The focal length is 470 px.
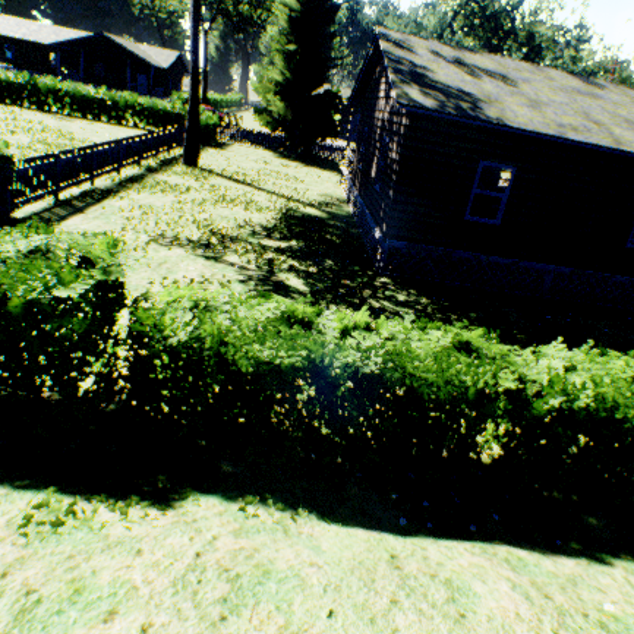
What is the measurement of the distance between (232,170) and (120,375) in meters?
20.5

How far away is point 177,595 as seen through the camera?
10.8 ft

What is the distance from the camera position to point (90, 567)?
356 cm

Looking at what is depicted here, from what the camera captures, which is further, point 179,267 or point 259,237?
point 259,237

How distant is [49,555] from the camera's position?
12.1 ft

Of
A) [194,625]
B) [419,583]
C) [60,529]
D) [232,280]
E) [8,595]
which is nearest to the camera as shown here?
[194,625]

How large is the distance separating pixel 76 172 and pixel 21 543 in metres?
14.4

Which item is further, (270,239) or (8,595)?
(270,239)

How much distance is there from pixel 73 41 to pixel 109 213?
52437mm

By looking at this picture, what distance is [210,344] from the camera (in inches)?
201

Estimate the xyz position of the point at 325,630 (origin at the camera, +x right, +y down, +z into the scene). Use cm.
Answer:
(7, 198, 312)

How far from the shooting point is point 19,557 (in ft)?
12.0

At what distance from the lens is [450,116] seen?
10022 millimetres

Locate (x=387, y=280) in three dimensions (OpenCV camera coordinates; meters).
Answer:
(1.97, -1.04, 12.70)

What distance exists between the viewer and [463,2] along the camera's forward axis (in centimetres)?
4618

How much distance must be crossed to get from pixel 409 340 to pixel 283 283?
6.00 metres

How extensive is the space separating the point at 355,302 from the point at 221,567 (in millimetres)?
7761

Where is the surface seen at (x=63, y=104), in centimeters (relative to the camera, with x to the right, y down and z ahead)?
(-1744, -1491, 3366)

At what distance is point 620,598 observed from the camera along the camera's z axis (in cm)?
412

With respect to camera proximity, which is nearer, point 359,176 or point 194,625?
point 194,625

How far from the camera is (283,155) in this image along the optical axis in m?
34.4

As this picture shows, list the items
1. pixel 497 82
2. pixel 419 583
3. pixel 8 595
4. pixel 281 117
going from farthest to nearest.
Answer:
1. pixel 281 117
2. pixel 497 82
3. pixel 419 583
4. pixel 8 595

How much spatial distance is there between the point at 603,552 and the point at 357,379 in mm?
3395
